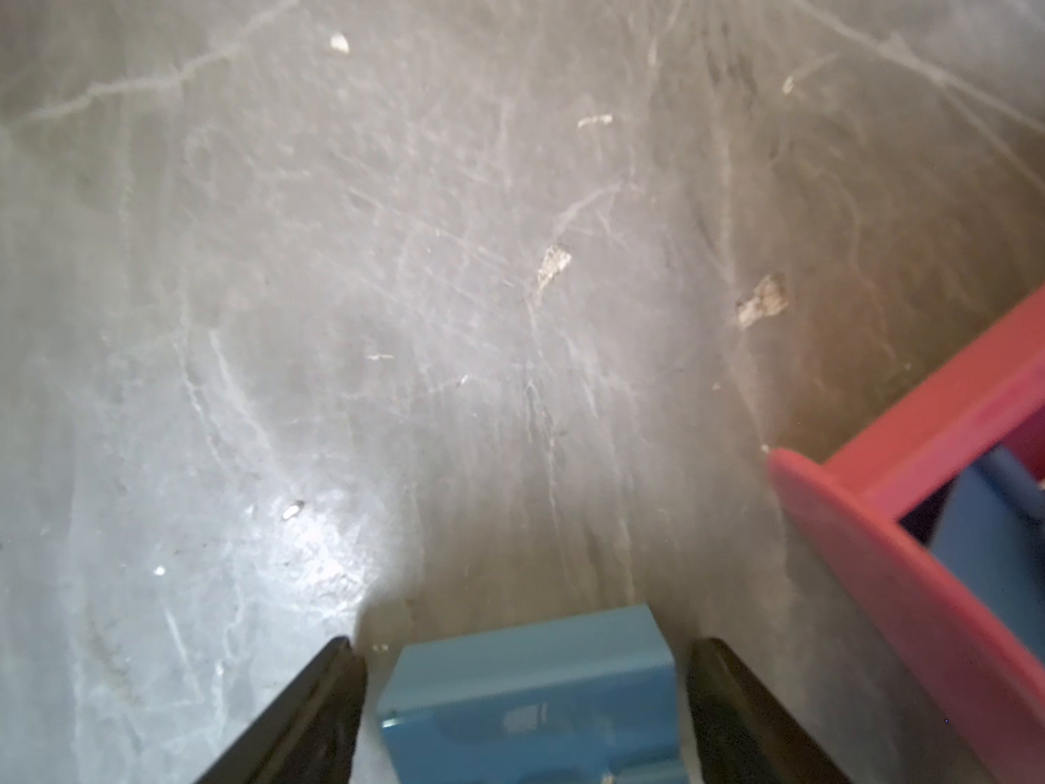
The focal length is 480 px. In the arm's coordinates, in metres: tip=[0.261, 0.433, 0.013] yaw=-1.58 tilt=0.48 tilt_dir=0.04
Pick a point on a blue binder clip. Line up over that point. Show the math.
Blue binder clip: pixel (530, 706)
Where the gripper would land: (518, 663)
Error right in the picture ≈ 0.002 m
Error up in the picture ≈ 0.000 m
Picture right, in the arm's axes = (cos(yaw), sin(yaw)) = (cos(-1.58), sin(-1.58)) = (-0.009, -1.000)
Picture up, in the arm's axes = (-sin(yaw), cos(yaw)) = (1.000, -0.009)
Move = error right × picture right + error up × picture up = 0.002 × (-0.009, -1.000) + 0.000 × (1.000, -0.009) = (0.000, -0.002) m
Target = tip + move = (0.261, 0.433) + (0.000, -0.002) = (0.261, 0.431) m
Length of the move = √(0.000² + (-0.002)²) = 0.002 m
Lined up already (within 0.02 m)? 0.002 < 0.02, so yes
